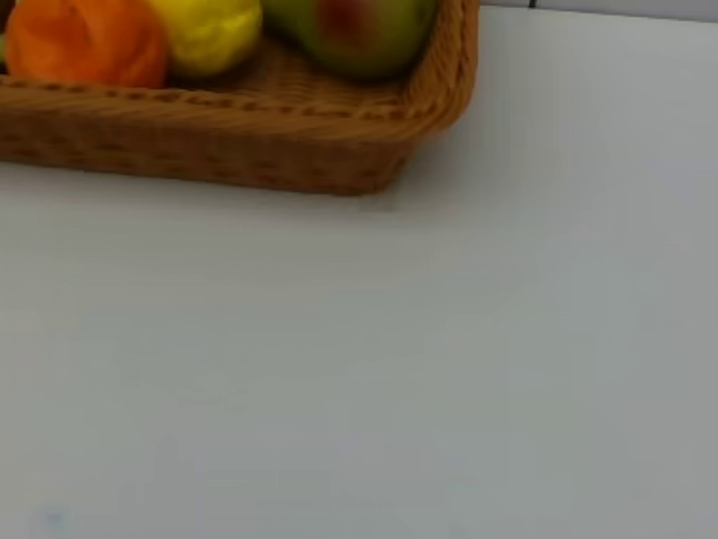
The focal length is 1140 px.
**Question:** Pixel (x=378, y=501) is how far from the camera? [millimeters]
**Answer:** Somewhere near 412 millimeters.

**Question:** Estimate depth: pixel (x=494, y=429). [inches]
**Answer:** Depth: 17.3 inches.

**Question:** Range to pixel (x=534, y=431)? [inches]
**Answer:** Close to 17.3 inches.

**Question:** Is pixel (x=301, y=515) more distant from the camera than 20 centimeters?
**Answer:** yes

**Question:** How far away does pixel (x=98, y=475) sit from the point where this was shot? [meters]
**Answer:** Somewhere near 0.417 meters.

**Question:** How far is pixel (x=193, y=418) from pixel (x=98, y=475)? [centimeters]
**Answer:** My estimate is 4.2 centimeters.

